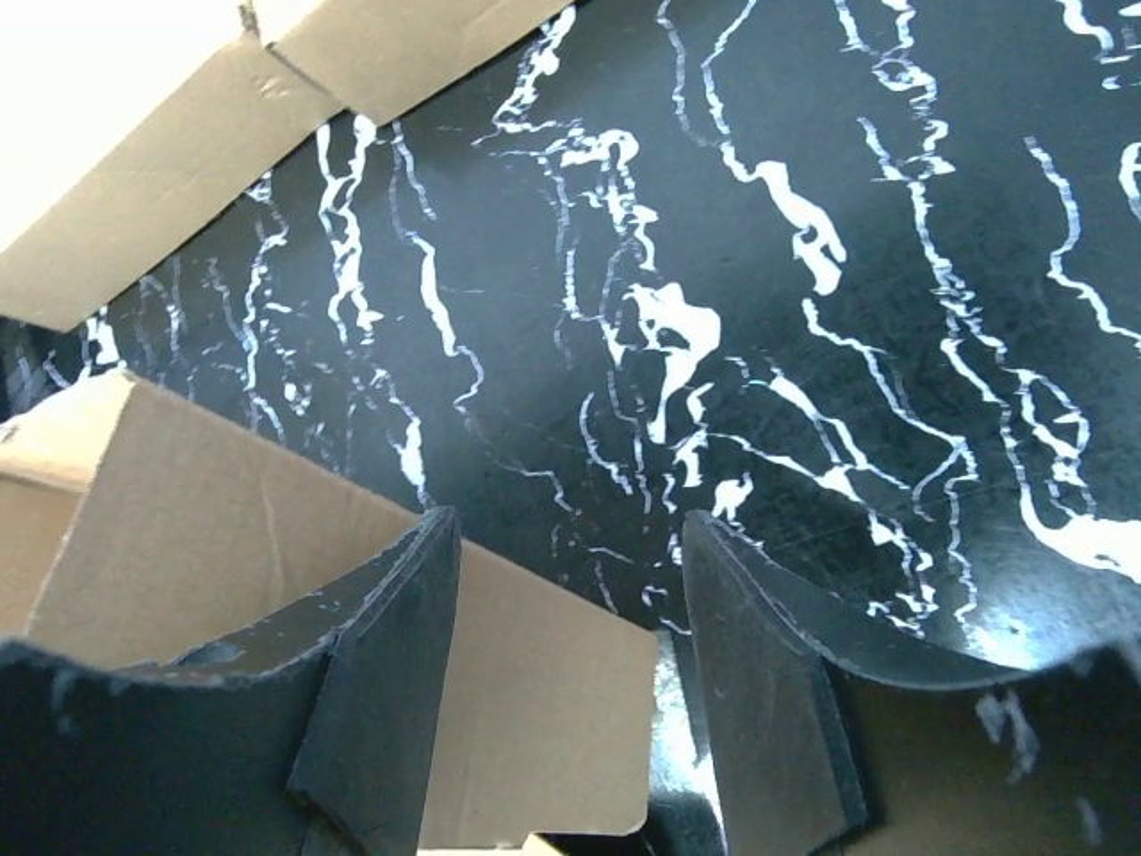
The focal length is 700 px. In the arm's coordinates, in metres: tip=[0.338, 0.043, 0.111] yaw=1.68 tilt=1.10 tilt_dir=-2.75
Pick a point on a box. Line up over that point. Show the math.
Box: at (164, 526)
Spot straight below the gripper: (714, 533)
Gap right in the image ≈ -0.031 m
Gap up in the image ≈ -0.002 m
Image right, in the arm's axes = (cos(yaw), sin(yaw)) = (cos(1.68), sin(1.68)) = (-0.109, 0.994)
Image up, in the arm's axes = (-sin(yaw), cos(yaw)) = (-0.994, -0.109)
Move = gap right · image right + gap up · image up = -0.031 · (-0.109, 0.994) + (-0.002) · (-0.994, -0.109) = (0.005, -0.031) m
New position = tip + move = (0.338, 0.043) + (0.005, -0.031) = (0.343, 0.012) m
Length of the move = √(0.005² + (-0.031)²) = 0.031 m
Lined up before moving (within 0.02 m)? 0.031 ≥ 0.02, so no
